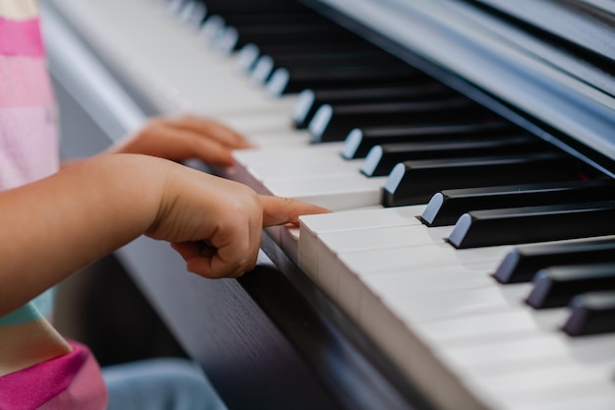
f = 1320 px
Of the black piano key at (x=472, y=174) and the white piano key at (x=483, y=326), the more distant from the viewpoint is the black piano key.
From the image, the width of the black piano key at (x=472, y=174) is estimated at 0.5in.
